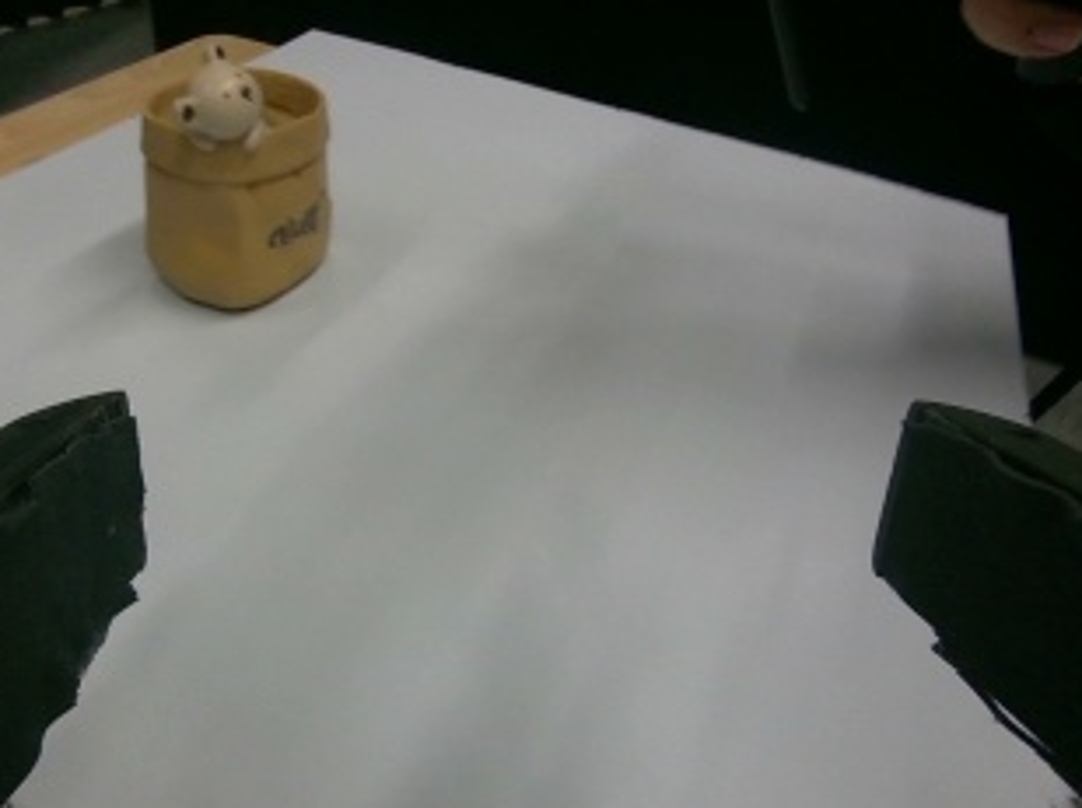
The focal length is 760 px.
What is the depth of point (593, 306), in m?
0.361
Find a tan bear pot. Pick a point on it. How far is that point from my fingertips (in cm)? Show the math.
Where the fingertips would meet: pixel (502, 449), depth ≈ 11.4 cm
Tan bear pot: pixel (232, 197), depth ≈ 29.7 cm
Ahead = object depth - fingertip depth = 29.7 - 11.4 = 18.3 cm
Right of the fingertips ≈ -9.0 cm
Down from the fingertips ≈ -8.7 cm
Straight-line distance = √(ahead² + right² + down²) = √(18.3² + (-9.0)² + (-8.7)²) = 22.2 cm
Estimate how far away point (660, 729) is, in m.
0.213
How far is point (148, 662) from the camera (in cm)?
21.4
